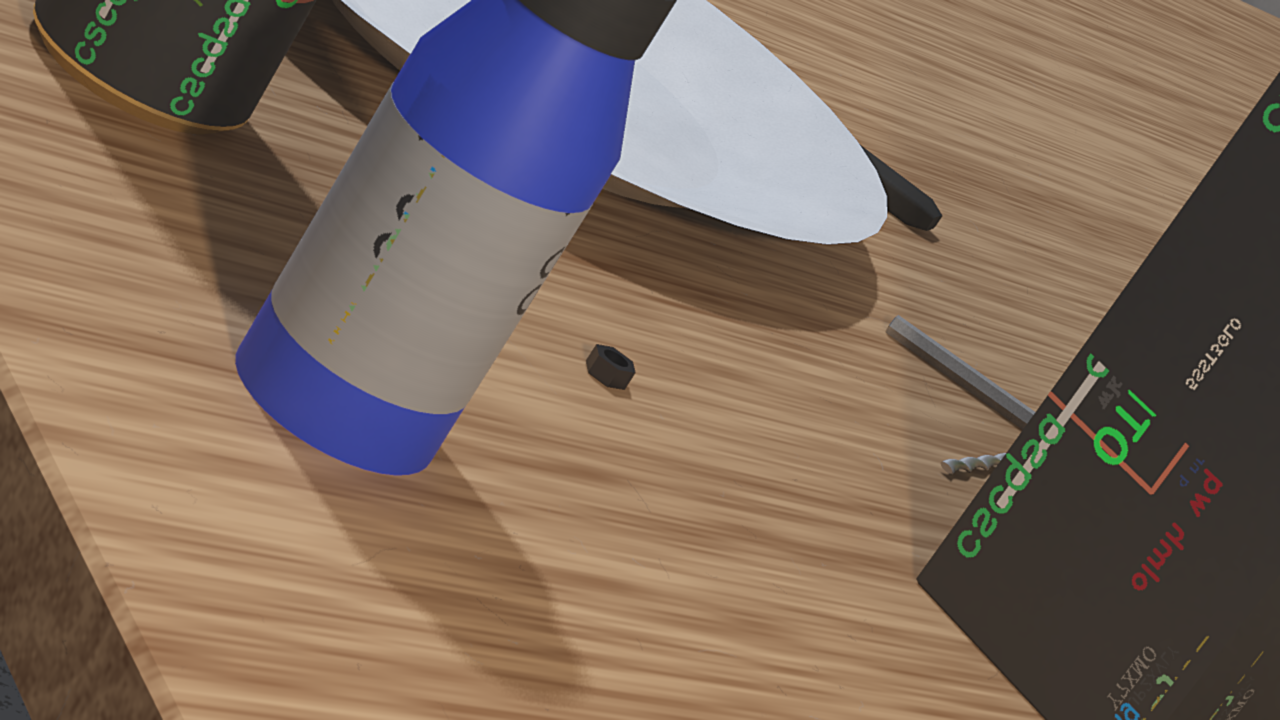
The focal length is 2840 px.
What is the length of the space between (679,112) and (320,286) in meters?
0.313

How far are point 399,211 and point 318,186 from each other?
12.8 centimetres

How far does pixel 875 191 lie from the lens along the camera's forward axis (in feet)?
2.634

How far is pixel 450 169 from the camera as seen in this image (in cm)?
50.7

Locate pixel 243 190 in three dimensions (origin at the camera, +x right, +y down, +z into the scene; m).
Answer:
(-0.085, -0.037, 0.611)

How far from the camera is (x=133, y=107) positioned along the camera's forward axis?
0.609 m

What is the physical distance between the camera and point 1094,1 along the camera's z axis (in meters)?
1.366

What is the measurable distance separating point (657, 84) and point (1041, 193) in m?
0.210

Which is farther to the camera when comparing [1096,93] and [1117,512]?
[1096,93]

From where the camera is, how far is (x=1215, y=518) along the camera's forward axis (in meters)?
0.584

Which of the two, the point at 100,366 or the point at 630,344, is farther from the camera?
the point at 630,344

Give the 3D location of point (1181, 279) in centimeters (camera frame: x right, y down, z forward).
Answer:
(11.3, -1.7, 59.4)

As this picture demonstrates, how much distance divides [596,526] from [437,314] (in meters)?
0.070

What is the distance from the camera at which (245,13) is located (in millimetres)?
603

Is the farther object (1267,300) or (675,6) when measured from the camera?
(675,6)

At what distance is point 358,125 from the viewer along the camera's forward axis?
682 mm

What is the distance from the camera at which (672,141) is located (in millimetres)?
794
